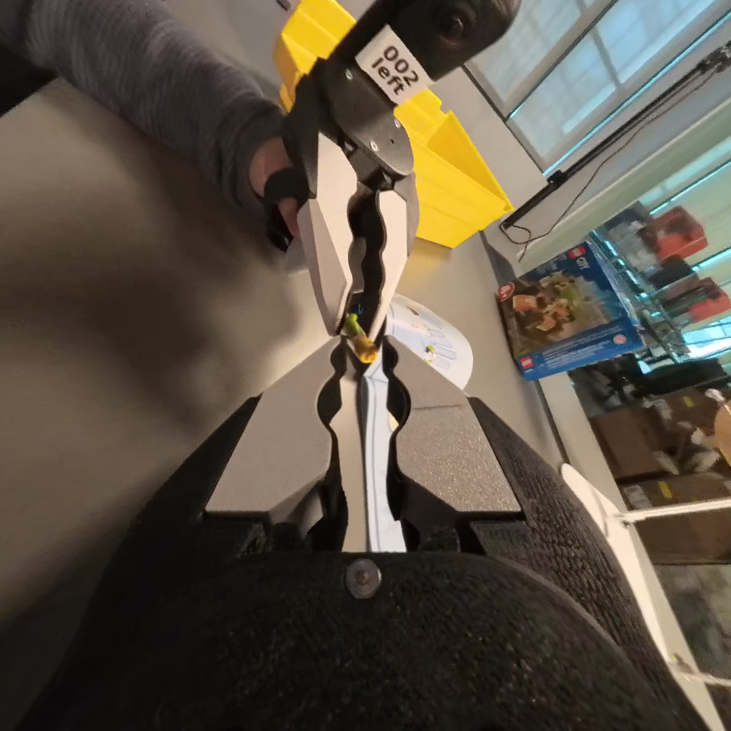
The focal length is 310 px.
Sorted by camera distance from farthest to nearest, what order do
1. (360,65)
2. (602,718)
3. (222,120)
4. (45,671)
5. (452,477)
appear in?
1. (222,120)
2. (360,65)
3. (45,671)
4. (452,477)
5. (602,718)

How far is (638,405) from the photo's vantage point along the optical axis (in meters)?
2.340

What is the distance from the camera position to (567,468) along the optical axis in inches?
15.91

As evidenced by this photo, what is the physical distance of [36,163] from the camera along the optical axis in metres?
0.166

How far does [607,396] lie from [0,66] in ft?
15.063

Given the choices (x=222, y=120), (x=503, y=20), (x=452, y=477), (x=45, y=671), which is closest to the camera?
(x=452, y=477)

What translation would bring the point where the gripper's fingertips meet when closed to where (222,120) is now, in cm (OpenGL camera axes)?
(-9.4, 14.8, -4.9)

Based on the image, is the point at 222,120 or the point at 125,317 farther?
the point at 222,120

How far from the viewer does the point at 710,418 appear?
281.1 cm

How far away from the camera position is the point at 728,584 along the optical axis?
3.203m

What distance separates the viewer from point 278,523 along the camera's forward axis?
6.4 cm

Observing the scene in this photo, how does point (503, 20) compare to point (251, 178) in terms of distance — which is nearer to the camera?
point (503, 20)

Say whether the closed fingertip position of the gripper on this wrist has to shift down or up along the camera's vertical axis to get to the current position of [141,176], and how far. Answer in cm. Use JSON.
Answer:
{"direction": "up", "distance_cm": 11.2}

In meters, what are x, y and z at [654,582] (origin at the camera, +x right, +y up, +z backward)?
(0.398, -0.299, -0.422)

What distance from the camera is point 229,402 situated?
0.569 feet

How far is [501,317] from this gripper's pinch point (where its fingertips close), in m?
0.438

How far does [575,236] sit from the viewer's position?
3167 millimetres

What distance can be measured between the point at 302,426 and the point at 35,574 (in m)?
0.113

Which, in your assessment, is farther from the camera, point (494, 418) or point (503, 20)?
point (503, 20)

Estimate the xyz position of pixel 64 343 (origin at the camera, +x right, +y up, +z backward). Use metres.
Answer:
(-0.136, 0.010, -0.139)

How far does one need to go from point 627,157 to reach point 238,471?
12.747 ft

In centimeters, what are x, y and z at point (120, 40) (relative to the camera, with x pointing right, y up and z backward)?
(-14.8, 19.7, -18.6)

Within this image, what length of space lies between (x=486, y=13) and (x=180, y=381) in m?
0.226

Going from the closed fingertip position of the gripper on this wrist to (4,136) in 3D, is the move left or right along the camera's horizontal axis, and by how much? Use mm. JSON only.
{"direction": "left", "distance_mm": 191}

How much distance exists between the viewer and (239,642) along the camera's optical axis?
4.3 cm

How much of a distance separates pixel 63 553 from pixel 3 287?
11.6 cm

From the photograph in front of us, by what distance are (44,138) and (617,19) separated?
12.033ft
